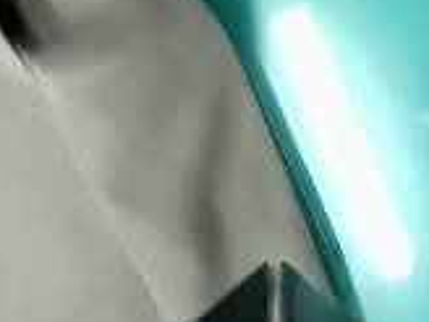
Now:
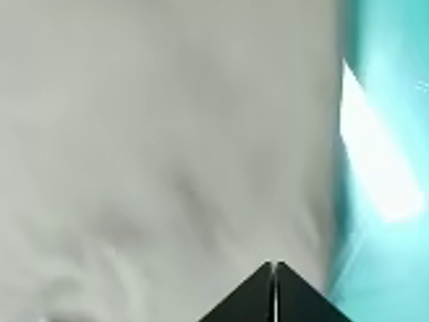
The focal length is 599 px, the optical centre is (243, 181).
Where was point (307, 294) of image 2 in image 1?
on the gripper
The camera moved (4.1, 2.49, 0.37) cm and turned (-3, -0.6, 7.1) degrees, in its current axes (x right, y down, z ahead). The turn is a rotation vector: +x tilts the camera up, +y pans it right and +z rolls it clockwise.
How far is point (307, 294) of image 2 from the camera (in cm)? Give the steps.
Same point in image 1: it moves with the camera, so can't triangulate
Estimated depth ≈ 13.9 cm
